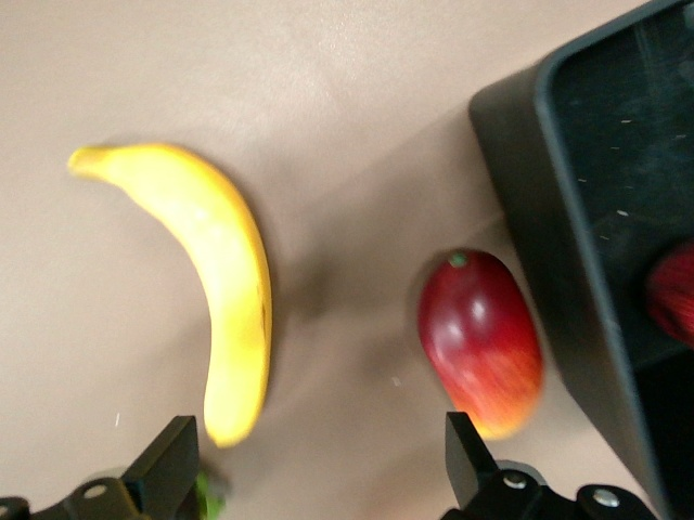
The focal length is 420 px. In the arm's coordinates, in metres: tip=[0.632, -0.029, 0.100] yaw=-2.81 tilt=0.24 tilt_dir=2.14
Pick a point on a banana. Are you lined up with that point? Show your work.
Banana: pixel (222, 294)
Spot straight below the gripper: (324, 312)
Offset right in the picture ≈ -0.053 m
Offset up in the picture ≈ 0.028 m
Picture right, in the arm's axes = (cos(yaw), sin(yaw)) = (cos(-2.81), sin(-2.81)) = (-0.946, -0.326)
Picture up, in the arm's axes = (-sin(yaw), cos(yaw)) = (0.326, -0.946)
Move = offset right × picture right + offset up × picture up = -0.053 × (-0.946, -0.326) + 0.028 × (0.326, -0.946) = (0.059, -0.009) m
Target = tip + move = (0.632, -0.029) + (0.059, -0.009) = (0.691, -0.038) m
Length of the move = √(0.059² + (-0.009)²) = 0.060 m
Lined up (within 0.02 m)? 0.060 ≥ 0.02, so no
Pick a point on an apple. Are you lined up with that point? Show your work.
Apple: pixel (675, 294)
Spot straight below the gripper: (324, 312)
Offset right in the picture ≈ 0.199 m
Offset up in the picture ≈ 0.018 m
Picture right, in the arm's axes = (cos(yaw), sin(yaw)) = (cos(-2.81), sin(-2.81)) = (-0.946, -0.326)
Picture up, in the arm's axes = (-sin(yaw), cos(yaw)) = (0.326, -0.946)
Move = offset right × picture right + offset up × picture up = 0.199 × (-0.946, -0.326) + 0.018 × (0.326, -0.946) = (-0.182, -0.082) m
Target = tip + move = (0.632, -0.029) + (-0.182, -0.082) = (0.450, -0.111) m
Length of the move = √((-0.182)² + (-0.082)²) = 0.200 m
Lined up (within 0.02 m)? 0.200 ≥ 0.02, so no
